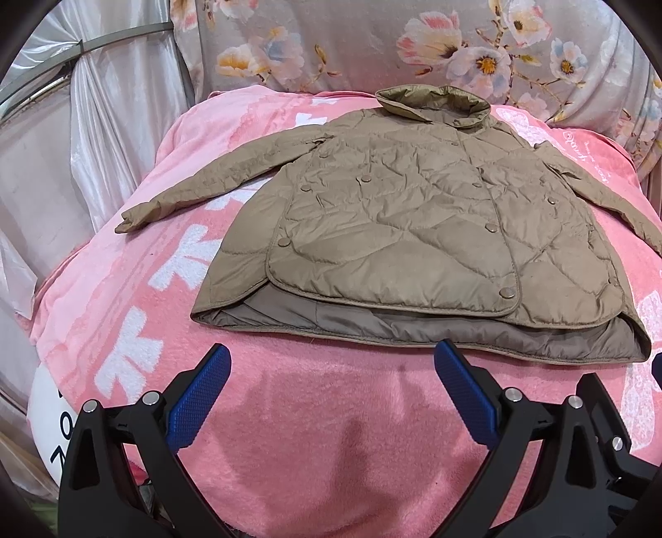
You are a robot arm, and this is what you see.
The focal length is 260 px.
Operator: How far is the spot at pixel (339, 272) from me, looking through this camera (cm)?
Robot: 19.1 cm
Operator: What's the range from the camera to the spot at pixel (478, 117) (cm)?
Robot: 39.6 cm
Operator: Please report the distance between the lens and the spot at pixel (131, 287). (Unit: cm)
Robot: 26.4 cm
